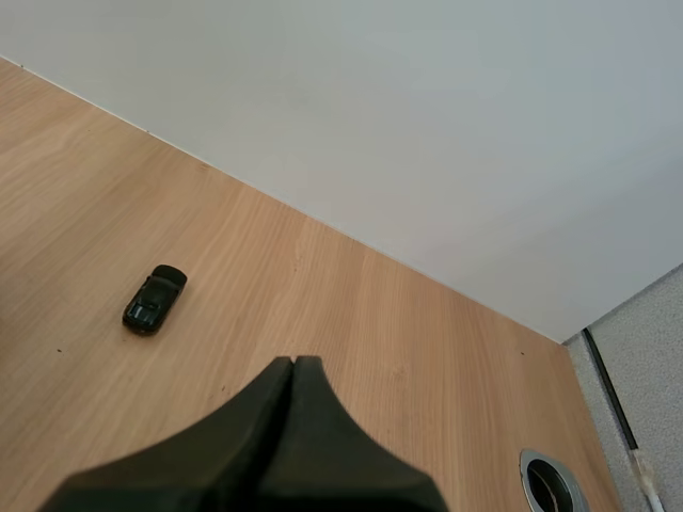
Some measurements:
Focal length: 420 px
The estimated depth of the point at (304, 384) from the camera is 9.8cm.
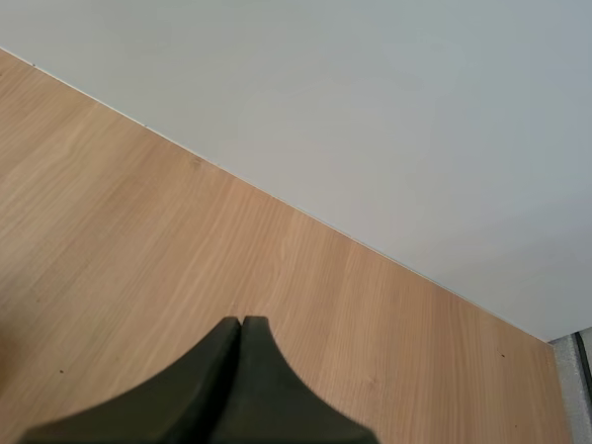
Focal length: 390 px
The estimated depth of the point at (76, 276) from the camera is 33.6cm.
